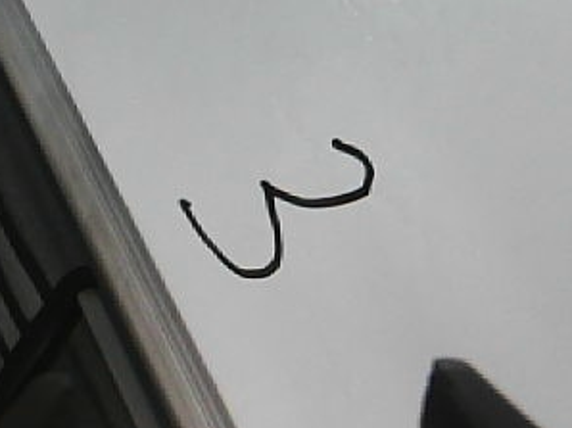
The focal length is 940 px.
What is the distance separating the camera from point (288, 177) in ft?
1.07

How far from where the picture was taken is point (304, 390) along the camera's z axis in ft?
1.04

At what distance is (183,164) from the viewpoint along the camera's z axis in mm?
345

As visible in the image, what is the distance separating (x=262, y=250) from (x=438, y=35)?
0.310ft

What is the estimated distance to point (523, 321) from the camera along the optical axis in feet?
0.95

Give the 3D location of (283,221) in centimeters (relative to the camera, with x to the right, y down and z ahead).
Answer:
(-0.1, 0.3, 32.7)

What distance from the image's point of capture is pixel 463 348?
29.7 centimetres

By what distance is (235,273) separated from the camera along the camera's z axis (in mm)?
332

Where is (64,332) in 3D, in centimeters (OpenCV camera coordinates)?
(-11.6, 6.2, 49.3)

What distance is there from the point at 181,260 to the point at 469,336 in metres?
0.11

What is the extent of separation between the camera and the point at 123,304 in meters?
0.34

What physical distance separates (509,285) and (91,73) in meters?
0.18

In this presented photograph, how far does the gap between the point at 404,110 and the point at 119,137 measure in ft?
0.37

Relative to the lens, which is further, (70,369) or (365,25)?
(70,369)

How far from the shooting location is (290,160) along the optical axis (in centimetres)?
32.8

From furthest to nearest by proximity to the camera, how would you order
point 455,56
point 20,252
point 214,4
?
point 20,252 → point 214,4 → point 455,56

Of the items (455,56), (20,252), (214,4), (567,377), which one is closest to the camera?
(567,377)

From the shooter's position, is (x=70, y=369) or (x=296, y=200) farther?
(x=70, y=369)

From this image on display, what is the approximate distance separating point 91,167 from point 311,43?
0.324 feet

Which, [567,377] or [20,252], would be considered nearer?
[567,377]

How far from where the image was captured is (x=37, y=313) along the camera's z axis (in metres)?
0.49

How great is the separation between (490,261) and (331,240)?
0.05 m

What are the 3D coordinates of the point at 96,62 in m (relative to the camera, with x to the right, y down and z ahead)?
(-0.074, -0.059, 0.365)
